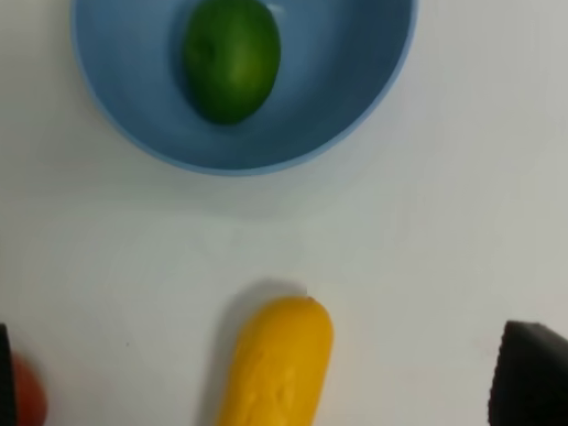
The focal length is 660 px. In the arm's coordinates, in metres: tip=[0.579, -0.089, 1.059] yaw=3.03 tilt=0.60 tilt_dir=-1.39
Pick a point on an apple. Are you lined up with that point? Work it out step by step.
Apple: pixel (28, 410)
Where the gripper would land, going straight down: (336, 346)
Error right in the picture ≈ -0.181 m
Error up in the picture ≈ -0.036 m
Picture right, in the arm's axes = (cos(yaw), sin(yaw)) = (cos(3.03), sin(3.03)) = (-0.994, 0.111)
Picture up, in the arm's axes = (-sin(yaw), cos(yaw)) = (-0.111, -0.994)
Move = error right × picture right + error up × picture up = -0.181 × (-0.994, 0.111) + (-0.036) × (-0.111, -0.994) = (0.184, 0.016) m
Goal = tip + move = (0.579, -0.089) + (0.184, 0.016) = (0.763, -0.073) m
Length of the move = √(0.184² + 0.016²) = 0.185 m
Lined up (within 0.02 m)? 0.185 ≥ 0.02, so no
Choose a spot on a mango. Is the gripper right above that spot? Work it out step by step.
Mango: pixel (273, 382)
Where the gripper would land, going straight down: (336, 346)
Error right in the picture ≈ -0.034 m
Error up in the picture ≈ -0.020 m
Picture right, in the arm's axes = (cos(yaw), sin(yaw)) = (cos(3.03), sin(3.03)) = (-0.994, 0.111)
Picture up, in the arm's axes = (-sin(yaw), cos(yaw)) = (-0.111, -0.994)
Move = error right × picture right + error up × picture up = -0.034 × (-0.994, 0.111) + (-0.020) × (-0.111, -0.994) = (0.036, 0.016) m
Goal = tip + move = (0.579, -0.089) + (0.036, 0.016) = (0.615, -0.073) m
Length of the move = √(0.036² + 0.016²) = 0.039 m
Lined up (within 0.02 m)? 0.039 ≥ 0.02, so no
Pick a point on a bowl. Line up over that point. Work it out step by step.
Bowl: pixel (369, 85)
Where the gripper would land, going straight down: (336, 346)
Error right in the picture ≈ 0.026 m
Error up in the picture ≈ 0.139 m
Picture right, in the arm's axes = (cos(yaw), sin(yaw)) = (cos(3.03), sin(3.03)) = (-0.994, 0.111)
Picture up, in the arm's axes = (-sin(yaw), cos(yaw)) = (-0.111, -0.994)
Move = error right × picture right + error up × picture up = 0.026 × (-0.994, 0.111) + 0.139 × (-0.111, -0.994) = (-0.041, -0.135) m
Goal = tip + move = (0.579, -0.089) + (-0.041, -0.135) = (0.538, -0.224) m
Length of the move = √((-0.041)² + (-0.135)²) = 0.141 m
Lined up before the move (within 0.02 m)? 0.141 ≥ 0.02, so no
